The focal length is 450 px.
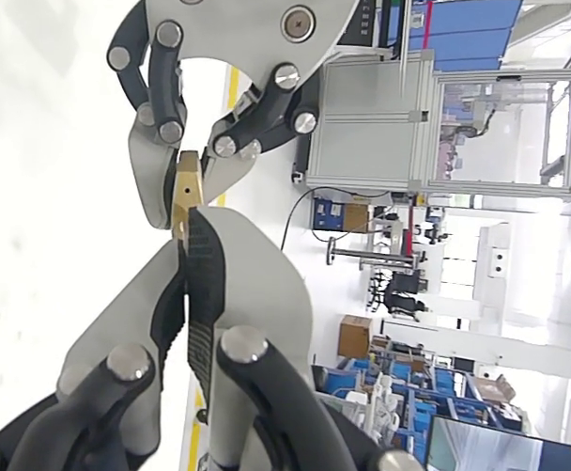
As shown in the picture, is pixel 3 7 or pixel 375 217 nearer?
pixel 3 7

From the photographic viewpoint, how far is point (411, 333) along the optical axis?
695.8cm

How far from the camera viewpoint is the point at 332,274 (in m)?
5.56

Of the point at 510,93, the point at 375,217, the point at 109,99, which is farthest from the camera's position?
the point at 375,217

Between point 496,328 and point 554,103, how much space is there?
158.14 inches

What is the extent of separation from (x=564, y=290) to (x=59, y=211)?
24.118ft

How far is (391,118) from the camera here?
3.49 m

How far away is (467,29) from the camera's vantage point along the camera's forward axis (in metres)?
6.17

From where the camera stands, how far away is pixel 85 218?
322 millimetres

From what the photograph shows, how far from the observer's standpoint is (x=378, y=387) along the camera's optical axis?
134.74 inches

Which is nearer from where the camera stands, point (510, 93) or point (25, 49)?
point (25, 49)

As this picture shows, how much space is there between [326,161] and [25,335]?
134.34 inches

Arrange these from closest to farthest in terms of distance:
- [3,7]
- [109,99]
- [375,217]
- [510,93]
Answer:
[3,7], [109,99], [510,93], [375,217]

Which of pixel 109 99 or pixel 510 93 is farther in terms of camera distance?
pixel 510 93

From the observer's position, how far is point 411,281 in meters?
7.03

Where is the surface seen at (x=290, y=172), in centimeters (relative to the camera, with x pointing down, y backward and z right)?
(-46.4, -354.2, 5.6)

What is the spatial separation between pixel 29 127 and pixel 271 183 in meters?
2.90

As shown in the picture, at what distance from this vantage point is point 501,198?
3.59 metres

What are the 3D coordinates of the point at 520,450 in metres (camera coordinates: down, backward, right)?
(0.904, -2.089, 0.976)

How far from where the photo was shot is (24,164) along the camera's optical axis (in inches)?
10.35

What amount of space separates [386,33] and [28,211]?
3158mm

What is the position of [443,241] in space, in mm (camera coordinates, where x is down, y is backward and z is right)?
(103, -6878, 2156)

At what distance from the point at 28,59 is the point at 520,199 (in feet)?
12.49
